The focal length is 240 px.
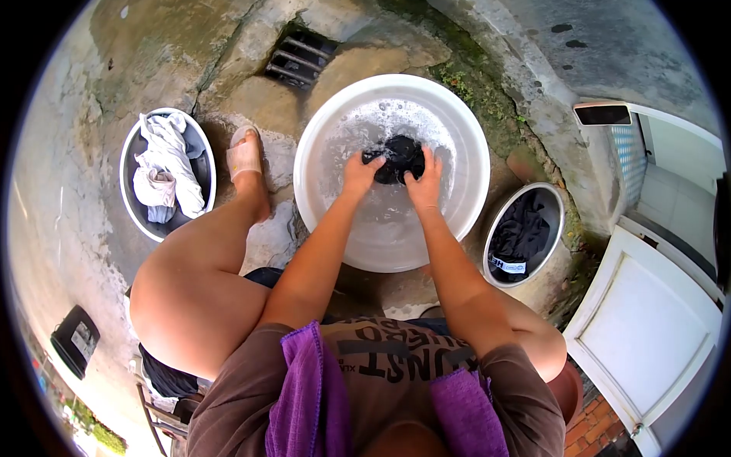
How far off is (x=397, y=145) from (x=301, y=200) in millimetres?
226

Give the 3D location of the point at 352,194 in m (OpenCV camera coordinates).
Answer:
(-0.022, -0.060, 0.421)

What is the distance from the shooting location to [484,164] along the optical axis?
442 millimetres

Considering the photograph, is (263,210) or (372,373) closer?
(372,373)

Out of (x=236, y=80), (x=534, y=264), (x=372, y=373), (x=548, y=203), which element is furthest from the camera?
(x=534, y=264)

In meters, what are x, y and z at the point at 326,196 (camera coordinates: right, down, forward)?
(-0.080, -0.067, 0.489)

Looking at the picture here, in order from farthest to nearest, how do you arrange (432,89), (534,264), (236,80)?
(534,264)
(236,80)
(432,89)

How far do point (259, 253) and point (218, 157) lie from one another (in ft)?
0.986

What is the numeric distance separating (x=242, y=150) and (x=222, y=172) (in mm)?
105

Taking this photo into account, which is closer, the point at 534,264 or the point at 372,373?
the point at 372,373

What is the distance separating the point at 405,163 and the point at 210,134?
521mm

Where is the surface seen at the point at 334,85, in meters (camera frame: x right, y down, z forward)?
(-0.082, -0.363, 0.524)

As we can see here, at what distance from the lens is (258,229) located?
61.4 centimetres

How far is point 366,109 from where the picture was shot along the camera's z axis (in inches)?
17.03

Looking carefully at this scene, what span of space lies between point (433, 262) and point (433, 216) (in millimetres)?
98

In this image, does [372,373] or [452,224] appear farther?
[452,224]

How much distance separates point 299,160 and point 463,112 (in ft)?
1.055

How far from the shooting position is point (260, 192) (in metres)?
0.528

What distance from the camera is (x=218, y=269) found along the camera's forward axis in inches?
9.39

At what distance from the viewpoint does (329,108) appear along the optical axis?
1.199ft

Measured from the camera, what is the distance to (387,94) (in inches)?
16.88

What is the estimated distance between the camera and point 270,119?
0.531 metres

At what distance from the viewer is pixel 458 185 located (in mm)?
528
